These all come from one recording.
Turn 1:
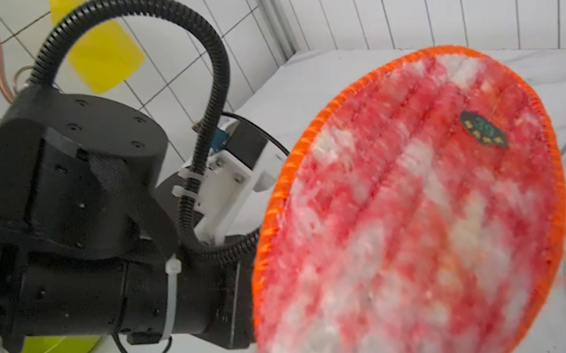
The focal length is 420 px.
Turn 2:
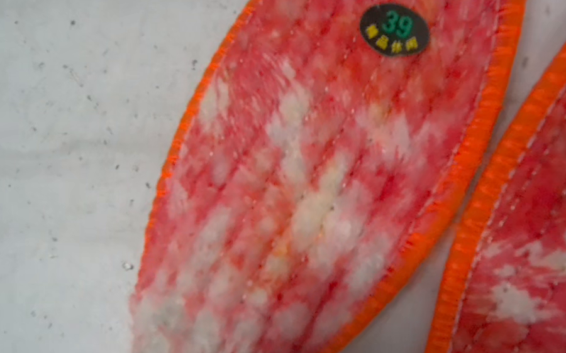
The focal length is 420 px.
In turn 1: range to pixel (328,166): 10.2 cm
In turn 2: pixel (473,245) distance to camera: 8.9 cm
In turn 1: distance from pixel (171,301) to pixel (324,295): 17.9 cm
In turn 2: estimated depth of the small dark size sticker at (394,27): 10.6 cm
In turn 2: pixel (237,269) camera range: 11.1 cm
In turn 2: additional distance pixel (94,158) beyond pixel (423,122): 4.6 cm
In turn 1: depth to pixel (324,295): 8.3 cm
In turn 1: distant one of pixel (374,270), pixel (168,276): pixel (168,276)
